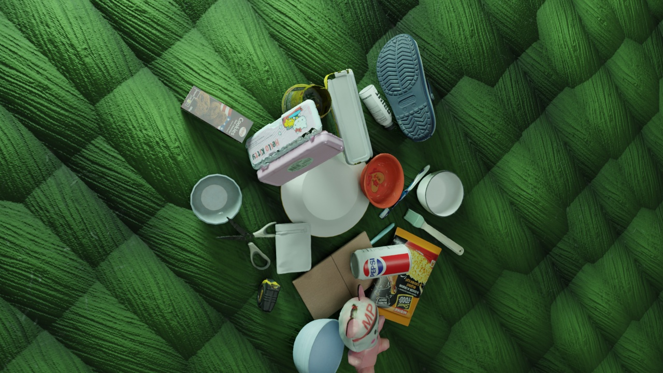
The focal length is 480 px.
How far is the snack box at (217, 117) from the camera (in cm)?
99.7
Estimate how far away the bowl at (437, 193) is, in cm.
119.5
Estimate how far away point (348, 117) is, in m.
1.04
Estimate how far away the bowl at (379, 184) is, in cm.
113.4
